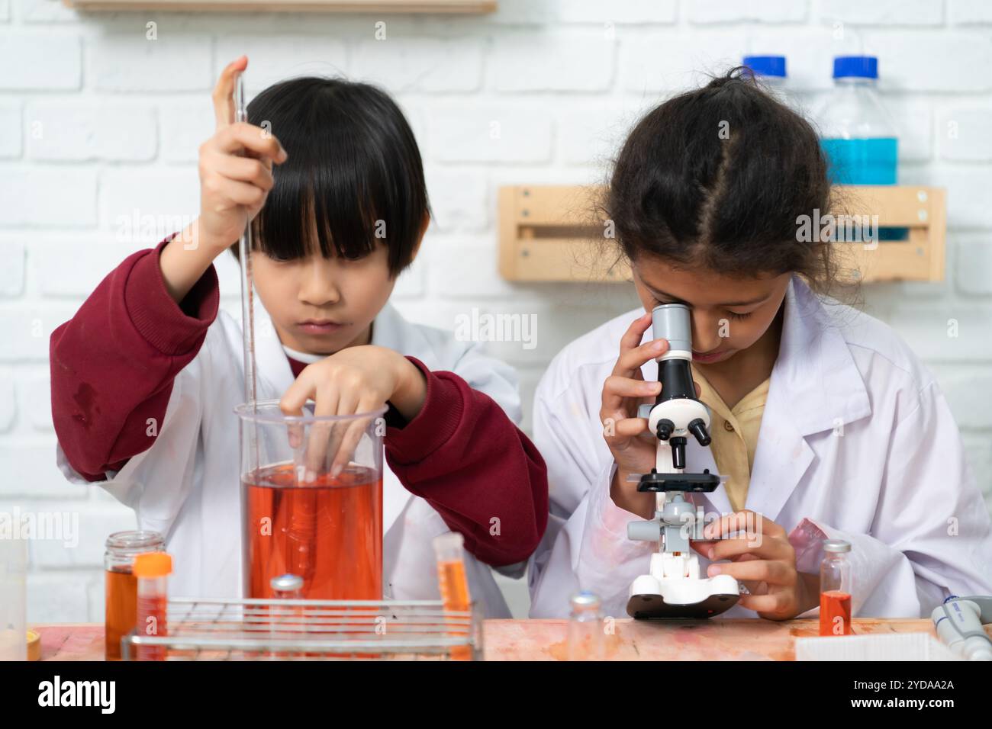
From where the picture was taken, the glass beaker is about 3.7 feet away.
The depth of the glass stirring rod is 4.0 feet.
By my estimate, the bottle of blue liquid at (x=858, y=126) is 6.2 feet from the camera.
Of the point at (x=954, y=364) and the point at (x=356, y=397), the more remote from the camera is the point at (x=954, y=364).
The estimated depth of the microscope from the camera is 4.2 feet.
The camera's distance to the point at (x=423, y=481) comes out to 4.7 feet.
